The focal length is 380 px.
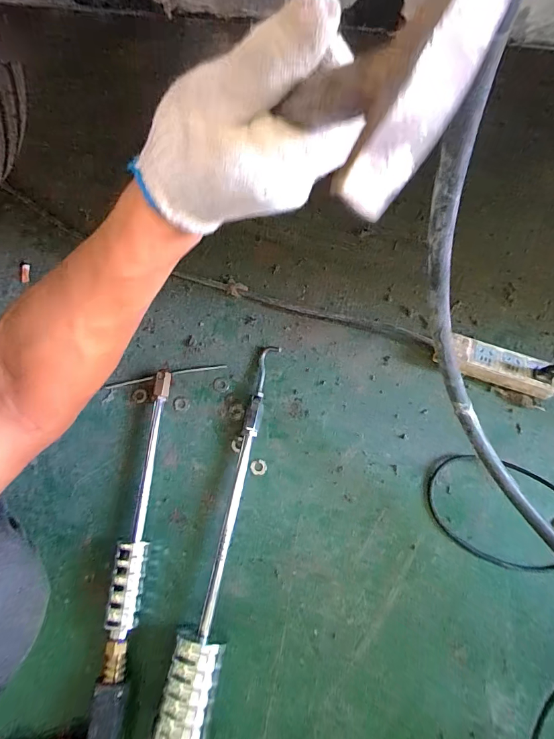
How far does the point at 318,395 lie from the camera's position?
0.612 metres

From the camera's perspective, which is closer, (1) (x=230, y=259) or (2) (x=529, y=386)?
(2) (x=529, y=386)

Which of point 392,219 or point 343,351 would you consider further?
point 392,219

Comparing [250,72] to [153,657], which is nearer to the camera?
[250,72]

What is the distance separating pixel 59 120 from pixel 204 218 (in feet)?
2.299

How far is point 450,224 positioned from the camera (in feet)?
0.952

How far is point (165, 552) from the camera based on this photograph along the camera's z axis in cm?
52.7

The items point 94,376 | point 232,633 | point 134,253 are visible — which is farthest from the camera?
point 232,633

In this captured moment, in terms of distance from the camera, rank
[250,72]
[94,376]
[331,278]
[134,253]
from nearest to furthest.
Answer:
[250,72], [134,253], [94,376], [331,278]

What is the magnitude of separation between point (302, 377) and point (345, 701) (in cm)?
44.9

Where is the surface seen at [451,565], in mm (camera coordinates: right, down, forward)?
(240, 270, 526)

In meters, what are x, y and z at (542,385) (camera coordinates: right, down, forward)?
(0.401, 0.024, 0.576)

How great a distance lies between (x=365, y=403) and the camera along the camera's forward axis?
60.8 centimetres

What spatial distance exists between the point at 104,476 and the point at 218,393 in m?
0.205

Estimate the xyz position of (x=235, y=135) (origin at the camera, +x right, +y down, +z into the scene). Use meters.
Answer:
(-0.020, -0.113, 0.185)

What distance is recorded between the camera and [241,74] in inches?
6.91

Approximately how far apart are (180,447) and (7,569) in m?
0.329

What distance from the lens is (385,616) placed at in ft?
1.665

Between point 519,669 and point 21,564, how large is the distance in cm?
58.7

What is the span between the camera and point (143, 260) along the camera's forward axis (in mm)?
253

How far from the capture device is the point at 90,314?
264mm

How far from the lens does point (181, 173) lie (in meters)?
0.204

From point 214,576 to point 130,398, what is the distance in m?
0.292
